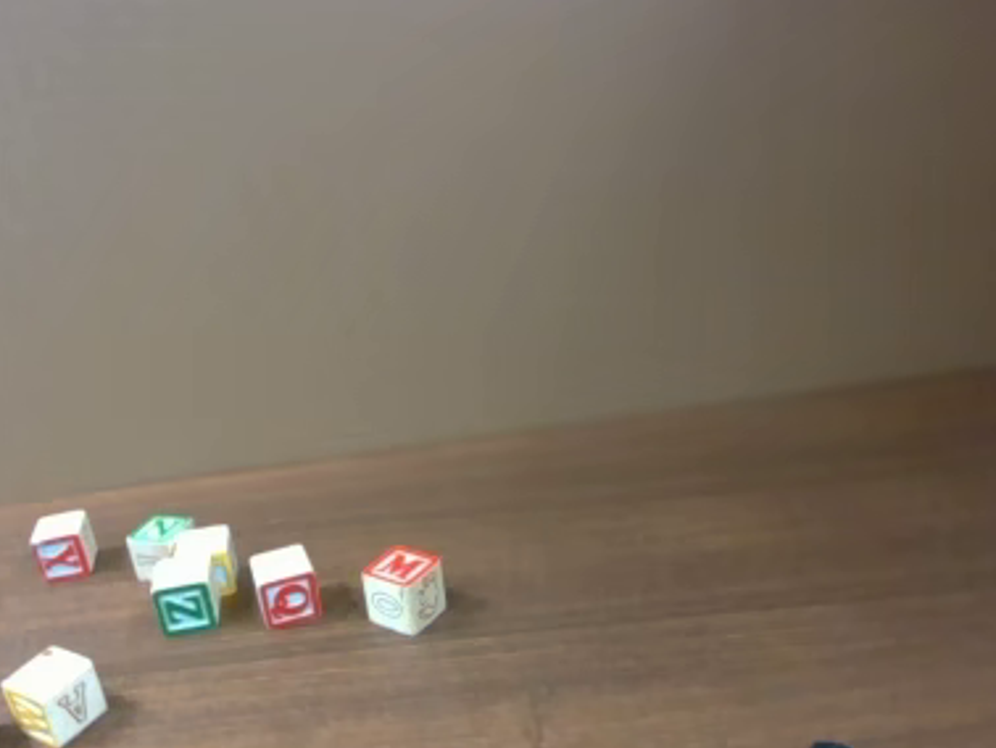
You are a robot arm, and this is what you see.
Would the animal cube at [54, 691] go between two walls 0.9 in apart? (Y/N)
N
